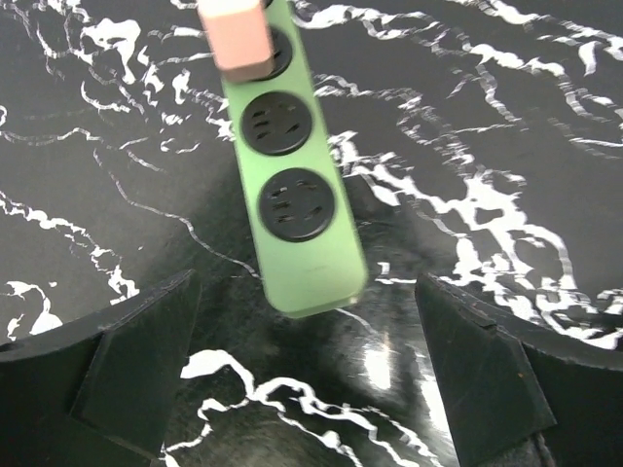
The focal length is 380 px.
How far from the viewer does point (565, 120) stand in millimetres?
214

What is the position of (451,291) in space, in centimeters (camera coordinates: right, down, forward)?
(4.3, 1.7, 11.7)

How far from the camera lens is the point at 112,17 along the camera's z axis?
252 millimetres

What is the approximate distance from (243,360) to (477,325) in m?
0.127

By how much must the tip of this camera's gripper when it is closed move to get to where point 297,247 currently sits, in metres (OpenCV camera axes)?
(-0.005, -0.015, 0.023)

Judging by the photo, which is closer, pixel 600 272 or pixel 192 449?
pixel 192 449

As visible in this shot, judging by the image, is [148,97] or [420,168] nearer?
[420,168]

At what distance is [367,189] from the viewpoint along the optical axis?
209 mm

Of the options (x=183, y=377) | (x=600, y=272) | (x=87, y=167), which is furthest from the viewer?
(x=87, y=167)

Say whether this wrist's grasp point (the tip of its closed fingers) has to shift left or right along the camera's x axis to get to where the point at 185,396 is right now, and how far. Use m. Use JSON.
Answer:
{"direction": "left", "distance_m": 0.031}

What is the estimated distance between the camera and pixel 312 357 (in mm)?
187

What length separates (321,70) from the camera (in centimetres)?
23.2

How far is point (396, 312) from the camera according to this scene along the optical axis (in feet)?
0.434

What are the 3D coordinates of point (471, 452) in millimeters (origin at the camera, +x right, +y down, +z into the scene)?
(31, 43, 74)

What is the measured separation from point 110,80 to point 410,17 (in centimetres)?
19.5

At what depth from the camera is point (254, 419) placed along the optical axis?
7.10 inches

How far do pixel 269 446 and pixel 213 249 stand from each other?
0.101 metres

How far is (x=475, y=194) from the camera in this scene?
0.205m

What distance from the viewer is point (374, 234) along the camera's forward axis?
20.2 centimetres

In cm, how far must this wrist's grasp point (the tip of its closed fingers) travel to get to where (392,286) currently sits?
6.2

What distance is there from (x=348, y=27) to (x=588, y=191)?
17.0 cm

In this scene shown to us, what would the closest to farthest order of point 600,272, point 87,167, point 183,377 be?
point 183,377
point 600,272
point 87,167

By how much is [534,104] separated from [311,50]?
13.7 cm

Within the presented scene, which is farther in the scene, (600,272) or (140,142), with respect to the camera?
(140,142)

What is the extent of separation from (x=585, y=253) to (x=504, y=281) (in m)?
0.045

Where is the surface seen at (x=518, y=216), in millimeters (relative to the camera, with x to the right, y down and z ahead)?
(109, -11, 200)

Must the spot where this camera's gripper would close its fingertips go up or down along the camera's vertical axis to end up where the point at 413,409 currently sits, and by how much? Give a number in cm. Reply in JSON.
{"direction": "down", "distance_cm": 3.1}
